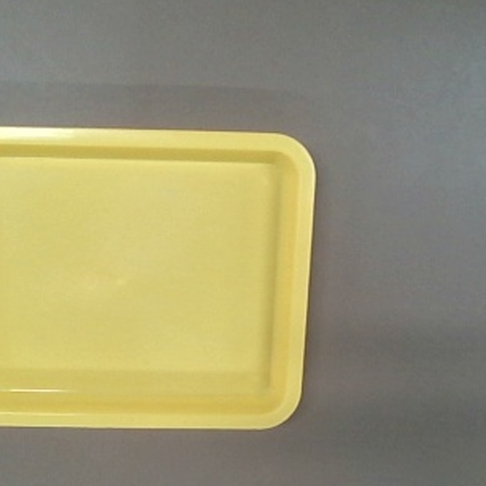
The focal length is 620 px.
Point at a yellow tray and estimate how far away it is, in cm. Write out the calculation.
Location: (116, 270)
Edge pixels: (113, 425), (118, 130)
Span in pixels = sqrt((118 - 113)^2 + (425 - 130)^2) = 295 px
Actual span ≈ 26.2 cm
Distance from the camera = focal length * actual span / span in pixels = 620 * 26.2 / 295 = 55.1 cm
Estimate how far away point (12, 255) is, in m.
0.56
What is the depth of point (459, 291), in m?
0.58
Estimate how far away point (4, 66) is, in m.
0.53
